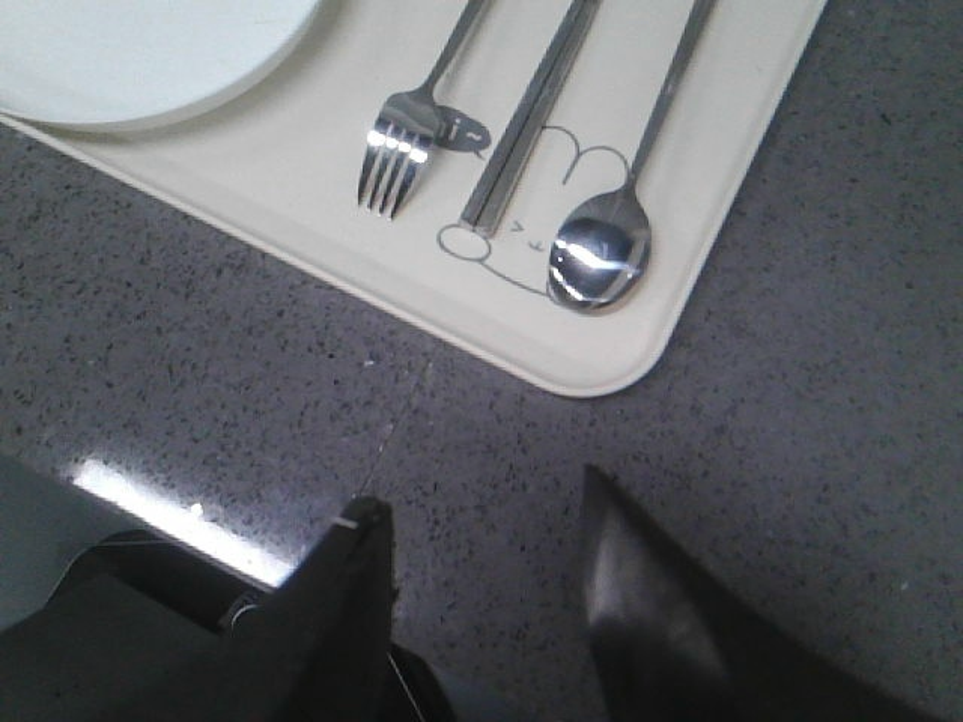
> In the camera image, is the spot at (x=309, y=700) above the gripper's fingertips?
no
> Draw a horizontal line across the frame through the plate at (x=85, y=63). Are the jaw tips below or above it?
below
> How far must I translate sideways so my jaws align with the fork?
left 3.2 centimetres
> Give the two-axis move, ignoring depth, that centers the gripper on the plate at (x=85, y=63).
left 16.6 centimetres, then up 7.1 centimetres
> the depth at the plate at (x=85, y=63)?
30.7 centimetres
